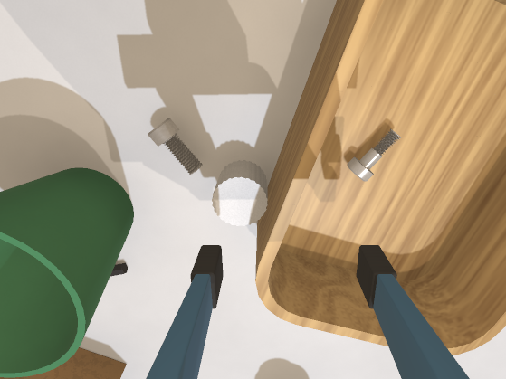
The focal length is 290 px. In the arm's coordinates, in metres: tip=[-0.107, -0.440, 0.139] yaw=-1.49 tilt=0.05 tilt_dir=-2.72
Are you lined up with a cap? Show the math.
Cap: pixel (241, 194)
Going straight down, the gripper lands at: (282, 205)
Error right in the picture ≈ -0.024 m
Error up in the picture ≈ 0.021 m
Picture right, in the arm's axes = (cos(yaw), sin(yaw)) = (cos(-1.49), sin(-1.49)) = (0.081, -0.997)
Picture up, in the arm's axes = (-sin(yaw), cos(yaw)) = (0.997, 0.081)
Move = error right * picture right + error up * picture up = -0.024 * (0.081, -0.997) + 0.021 * (0.997, 0.081) = (0.019, 0.026) m
Target = tip + move = (-0.107, -0.440) + (0.019, 0.026) = (-0.088, -0.414) m
Distance to move = sqrt(0.019^2 + 0.026^2) = 0.032 m
Lined up (within 0.02 m)? 0.032 >= 0.02, so no
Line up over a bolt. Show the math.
Bolt: pixel (372, 156)
Going straight down, the gripper lands at: (282, 205)
Error right in the picture ≈ 0.050 m
Error up in the picture ≈ 0.038 m
Picture right, in the arm's axes = (cos(yaw), sin(yaw)) = (cos(-1.49), sin(-1.49)) = (0.081, -0.997)
Picture up, in the arm's axes = (-sin(yaw), cos(yaw)) = (0.997, 0.081)
Move = error right * picture right + error up * picture up = 0.050 * (0.081, -0.997) + 0.038 * (0.997, 0.081) = (0.042, -0.047) m
Target = tip + move = (-0.107, -0.440) + (0.042, -0.047) = (-0.065, -0.487) m
Distance to move = sqrt(0.042^2 + (-0.047)^2) = 0.063 m
Lined up to begin with (within 0.02 m)? 0.063 >= 0.02, so no
